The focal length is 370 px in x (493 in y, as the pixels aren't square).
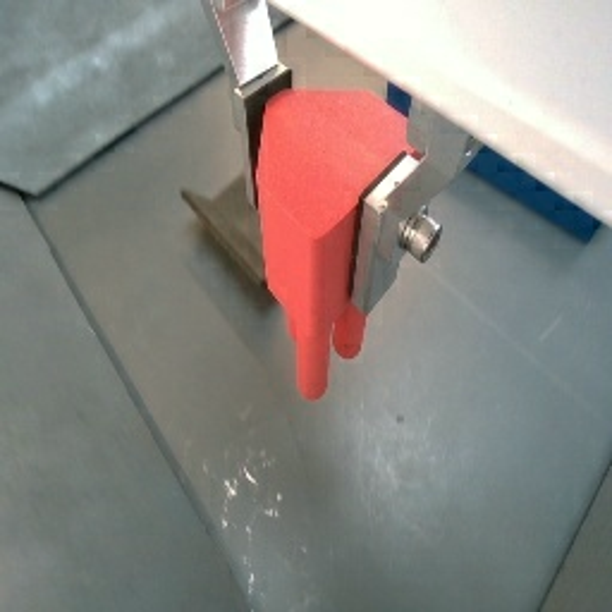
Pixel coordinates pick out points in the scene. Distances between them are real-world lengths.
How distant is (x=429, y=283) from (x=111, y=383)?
0.914 feet

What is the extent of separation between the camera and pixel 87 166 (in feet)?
1.460

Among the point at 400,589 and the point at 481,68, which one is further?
the point at 400,589

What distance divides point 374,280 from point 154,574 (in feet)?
0.619

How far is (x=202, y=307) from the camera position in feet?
1.132

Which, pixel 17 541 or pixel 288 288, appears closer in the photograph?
pixel 288 288

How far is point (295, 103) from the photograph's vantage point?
133 millimetres

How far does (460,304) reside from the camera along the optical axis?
0.325m

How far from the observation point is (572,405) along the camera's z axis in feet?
0.920

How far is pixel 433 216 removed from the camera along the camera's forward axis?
0.369 metres

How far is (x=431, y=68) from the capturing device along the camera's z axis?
0.070 metres

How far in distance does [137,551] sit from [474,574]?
0.213 metres

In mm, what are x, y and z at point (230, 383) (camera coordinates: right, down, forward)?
(-57, 49, 310)

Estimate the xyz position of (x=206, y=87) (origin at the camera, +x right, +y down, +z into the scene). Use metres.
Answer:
(-0.122, -0.218, 0.493)

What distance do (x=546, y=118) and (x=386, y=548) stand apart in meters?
0.241

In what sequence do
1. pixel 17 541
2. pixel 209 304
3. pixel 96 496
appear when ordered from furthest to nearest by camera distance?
pixel 209 304 → pixel 96 496 → pixel 17 541

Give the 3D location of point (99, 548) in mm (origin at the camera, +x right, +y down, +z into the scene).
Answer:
(-115, 105, 212)

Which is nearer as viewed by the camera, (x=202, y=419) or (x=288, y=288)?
(x=288, y=288)

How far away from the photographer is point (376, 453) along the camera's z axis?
27.7 centimetres

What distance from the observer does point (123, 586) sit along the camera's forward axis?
205mm

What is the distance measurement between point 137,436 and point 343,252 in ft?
0.736

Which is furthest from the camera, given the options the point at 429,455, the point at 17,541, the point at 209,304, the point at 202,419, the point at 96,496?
the point at 209,304

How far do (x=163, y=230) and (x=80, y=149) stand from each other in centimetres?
15.0
